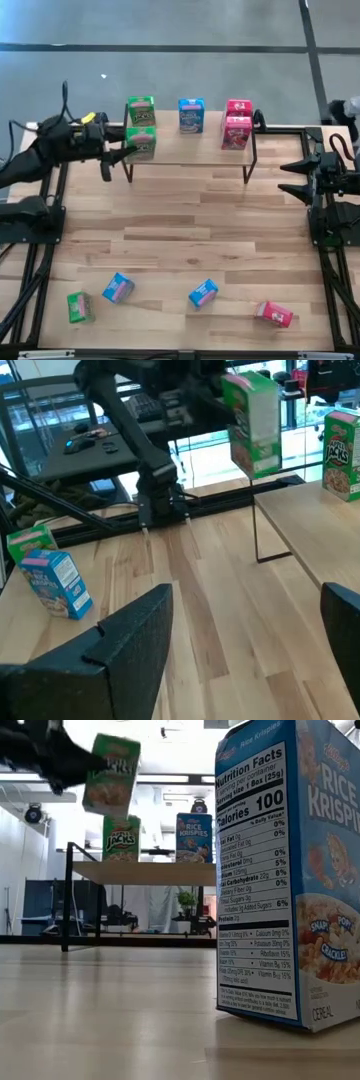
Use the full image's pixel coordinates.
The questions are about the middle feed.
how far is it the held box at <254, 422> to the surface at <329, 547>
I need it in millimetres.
approximately 184 millimetres
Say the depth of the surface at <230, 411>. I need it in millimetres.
approximately 425 millimetres
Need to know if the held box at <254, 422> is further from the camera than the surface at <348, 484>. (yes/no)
no
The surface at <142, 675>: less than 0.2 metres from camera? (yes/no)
yes
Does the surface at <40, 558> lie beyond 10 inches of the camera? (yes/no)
yes
